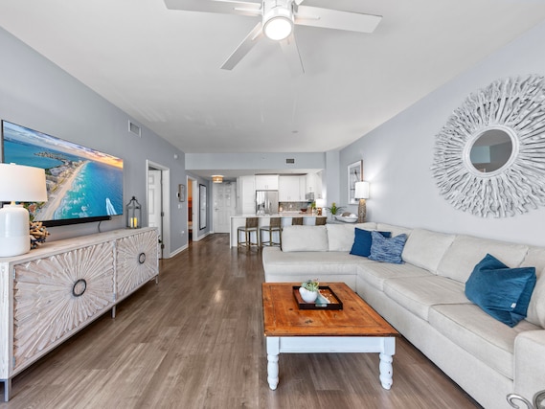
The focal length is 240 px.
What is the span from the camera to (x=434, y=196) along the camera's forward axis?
318 centimetres

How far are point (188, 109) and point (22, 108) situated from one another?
1.85 meters

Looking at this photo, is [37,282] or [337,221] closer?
[37,282]

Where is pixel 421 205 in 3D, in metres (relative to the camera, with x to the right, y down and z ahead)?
(2.01, 0.01, 3.40)

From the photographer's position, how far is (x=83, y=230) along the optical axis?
2.73m

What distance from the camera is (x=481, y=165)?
2.58 metres

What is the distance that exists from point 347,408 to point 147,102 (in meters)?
3.80

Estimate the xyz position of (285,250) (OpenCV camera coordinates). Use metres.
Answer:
(0.20, 0.72, 3.80)

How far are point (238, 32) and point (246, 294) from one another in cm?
293

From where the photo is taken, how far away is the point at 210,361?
6.21 ft

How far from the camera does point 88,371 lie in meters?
1.76

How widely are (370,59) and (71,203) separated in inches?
131

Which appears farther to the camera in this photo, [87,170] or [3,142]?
[87,170]

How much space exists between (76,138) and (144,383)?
258 centimetres

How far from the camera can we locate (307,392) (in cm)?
162

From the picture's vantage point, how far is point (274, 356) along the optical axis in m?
1.62

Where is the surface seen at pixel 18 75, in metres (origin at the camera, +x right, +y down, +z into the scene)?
(-2.19, -1.11, 1.98)

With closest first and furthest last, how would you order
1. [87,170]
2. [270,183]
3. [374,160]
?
[87,170] → [374,160] → [270,183]

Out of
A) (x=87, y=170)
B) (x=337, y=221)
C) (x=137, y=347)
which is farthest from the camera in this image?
(x=337, y=221)

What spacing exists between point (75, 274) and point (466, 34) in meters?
3.87

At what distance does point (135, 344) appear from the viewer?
6.89 feet

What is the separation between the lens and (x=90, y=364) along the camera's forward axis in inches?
72.1

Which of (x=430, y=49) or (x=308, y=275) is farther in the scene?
(x=308, y=275)
